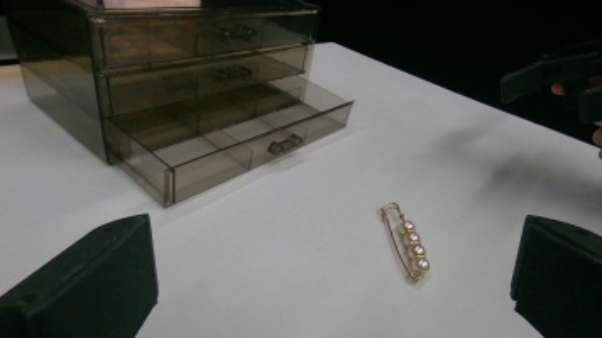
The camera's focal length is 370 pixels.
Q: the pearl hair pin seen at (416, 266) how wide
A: Approximately 0.019 metres.
